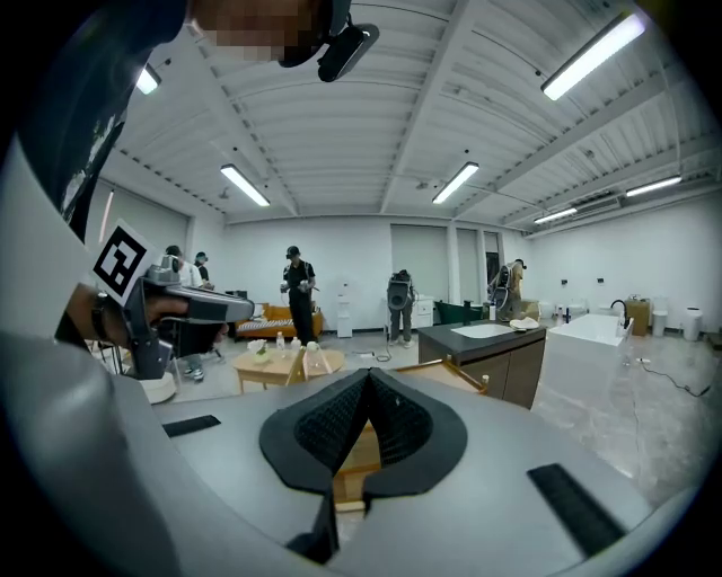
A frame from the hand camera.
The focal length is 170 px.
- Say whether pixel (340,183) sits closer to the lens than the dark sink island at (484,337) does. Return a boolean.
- False
